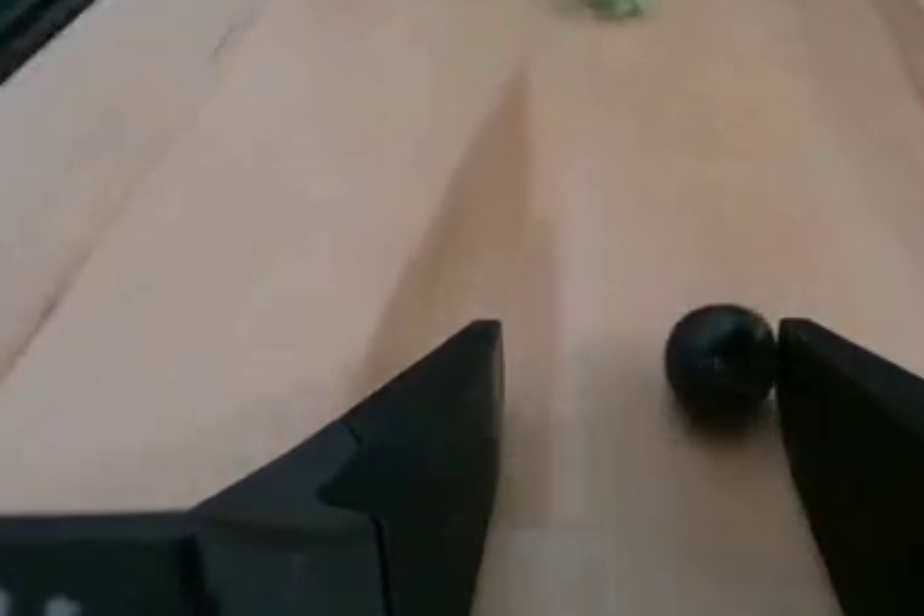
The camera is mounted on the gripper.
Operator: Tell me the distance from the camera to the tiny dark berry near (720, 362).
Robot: Around 0.103 m
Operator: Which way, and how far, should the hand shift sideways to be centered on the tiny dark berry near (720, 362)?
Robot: 0.008 m right
